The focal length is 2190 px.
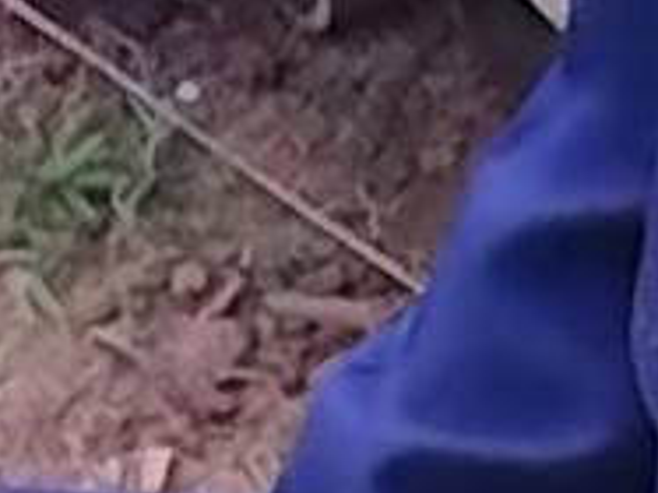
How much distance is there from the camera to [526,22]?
1.108 meters

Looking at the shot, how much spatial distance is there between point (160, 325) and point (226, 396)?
49mm

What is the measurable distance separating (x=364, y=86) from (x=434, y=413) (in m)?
0.676

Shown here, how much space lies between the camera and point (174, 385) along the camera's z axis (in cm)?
97.1

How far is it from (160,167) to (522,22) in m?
0.199

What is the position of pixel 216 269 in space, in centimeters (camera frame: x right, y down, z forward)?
(-5.2, 1.1, 101.4)

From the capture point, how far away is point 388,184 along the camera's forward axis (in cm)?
105.4

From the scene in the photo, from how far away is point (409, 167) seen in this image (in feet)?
3.473

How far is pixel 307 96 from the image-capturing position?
108.5cm

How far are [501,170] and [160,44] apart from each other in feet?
2.151

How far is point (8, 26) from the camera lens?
110.8 cm

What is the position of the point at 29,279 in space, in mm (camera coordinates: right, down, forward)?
(-137, 16, 1003)

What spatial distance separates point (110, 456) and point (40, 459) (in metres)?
0.031

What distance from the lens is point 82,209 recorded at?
1.031 meters

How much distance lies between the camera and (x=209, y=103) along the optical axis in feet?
3.536

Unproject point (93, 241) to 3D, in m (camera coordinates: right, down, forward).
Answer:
(-0.110, -0.002, 1.023)

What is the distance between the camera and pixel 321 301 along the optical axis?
1.006 metres

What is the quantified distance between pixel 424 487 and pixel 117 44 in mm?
706
